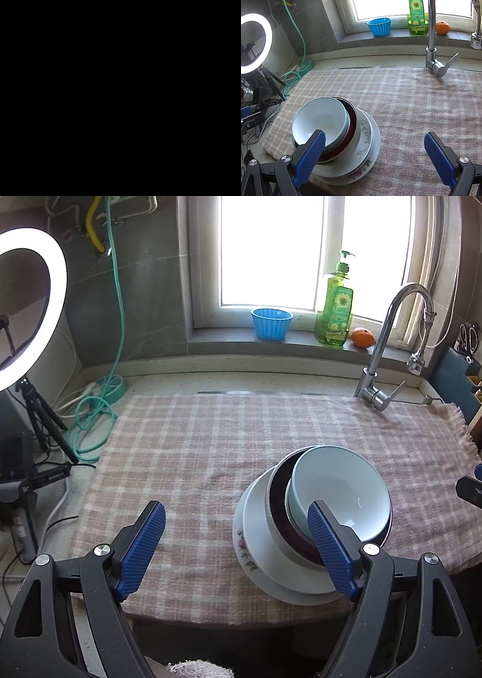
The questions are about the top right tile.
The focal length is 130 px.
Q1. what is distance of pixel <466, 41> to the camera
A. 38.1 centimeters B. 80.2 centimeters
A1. A

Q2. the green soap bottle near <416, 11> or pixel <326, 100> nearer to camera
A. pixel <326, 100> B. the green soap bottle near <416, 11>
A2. A

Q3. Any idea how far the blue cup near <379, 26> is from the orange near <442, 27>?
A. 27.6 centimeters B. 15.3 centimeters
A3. A

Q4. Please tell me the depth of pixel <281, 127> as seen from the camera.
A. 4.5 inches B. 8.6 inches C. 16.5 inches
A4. C

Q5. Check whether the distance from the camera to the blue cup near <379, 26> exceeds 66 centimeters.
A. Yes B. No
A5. B

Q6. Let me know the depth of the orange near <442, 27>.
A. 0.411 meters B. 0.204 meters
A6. A

